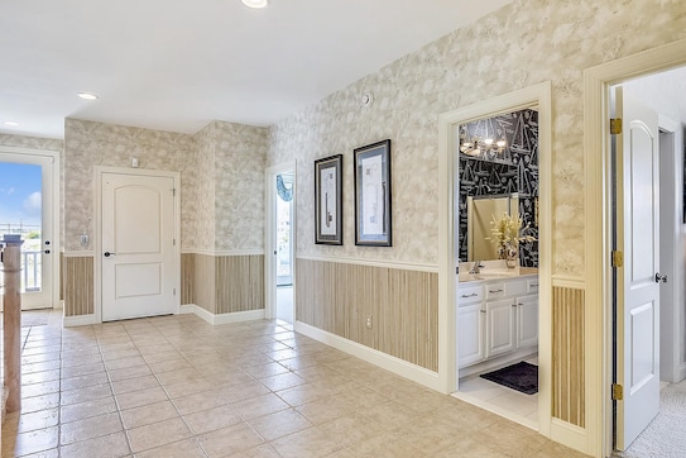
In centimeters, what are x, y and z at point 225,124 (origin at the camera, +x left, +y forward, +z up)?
(156, 549, 139)

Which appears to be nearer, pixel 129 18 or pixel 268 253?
pixel 129 18

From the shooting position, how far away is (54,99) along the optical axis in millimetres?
4576

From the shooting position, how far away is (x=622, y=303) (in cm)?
217

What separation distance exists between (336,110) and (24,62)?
275cm

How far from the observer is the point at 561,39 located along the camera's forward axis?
7.44 ft

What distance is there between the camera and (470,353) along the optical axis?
3283 millimetres

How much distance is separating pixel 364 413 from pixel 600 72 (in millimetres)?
2442

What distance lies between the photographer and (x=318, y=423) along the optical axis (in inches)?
101

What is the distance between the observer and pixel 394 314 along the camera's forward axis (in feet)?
11.5

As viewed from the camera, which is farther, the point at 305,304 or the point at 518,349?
the point at 305,304

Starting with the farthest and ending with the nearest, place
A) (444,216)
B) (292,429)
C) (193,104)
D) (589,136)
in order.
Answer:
(193,104)
(444,216)
(292,429)
(589,136)

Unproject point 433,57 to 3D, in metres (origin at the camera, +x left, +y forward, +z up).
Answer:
(-0.70, 3.11, 1.32)

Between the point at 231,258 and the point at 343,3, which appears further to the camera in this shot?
the point at 231,258

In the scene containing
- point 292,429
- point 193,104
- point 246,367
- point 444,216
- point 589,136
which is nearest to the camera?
point 589,136

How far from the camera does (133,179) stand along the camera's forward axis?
5.82m

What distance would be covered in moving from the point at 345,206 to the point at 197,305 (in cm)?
318

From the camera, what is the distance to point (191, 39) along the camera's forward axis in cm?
310

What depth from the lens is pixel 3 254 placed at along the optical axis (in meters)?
2.85

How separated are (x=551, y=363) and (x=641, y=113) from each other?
5.14 ft

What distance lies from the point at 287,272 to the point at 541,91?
23.0 ft

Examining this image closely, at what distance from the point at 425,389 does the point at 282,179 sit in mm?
6039

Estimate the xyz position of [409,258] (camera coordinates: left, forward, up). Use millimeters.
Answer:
(-554, 3341, -245)
